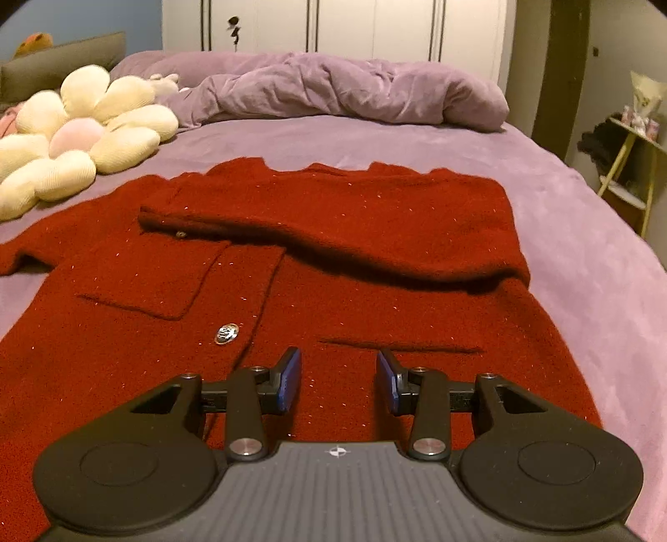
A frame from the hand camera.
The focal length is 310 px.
For pixel [135, 70] and pixel [442, 125], which is farther from the camera?
(A) pixel [442, 125] (B) pixel [135, 70]
(B) pixel [135, 70]
Tell me by how much pixel [432, 336] is farther from the camera than pixel [308, 407].
(A) 7.8 cm (B) 5.5 cm (C) 3.9 cm (D) 11.0 cm
(C) 3.9 cm
Estimate the real-world distance between pixel [348, 152] and pixel [135, 70].
(A) 295.9 cm (B) 73.2 cm (C) 185.7 cm (D) 116.6 cm
(D) 116.6 cm
how much further back is pixel [348, 152] compared to pixel [266, 281]
(A) 27.9 cm (B) 16.0 cm
(A) 27.9 cm
please estimate depth for pixel [554, 199]
(A) 88.4 cm (B) 40.2 cm
(B) 40.2 cm
Find the real distance, not the image one, between pixel [266, 281] and pixel [308, 407].
(A) 4.4 cm (B) 10.4 cm (C) 6.7 cm
(B) 10.4 cm
Measure how far pixel [432, 336] and pixel [554, 199] are from each other.
(A) 40.0 cm (B) 16.5 cm (C) 62.3 cm (D) 25.7 cm
(A) 40.0 cm
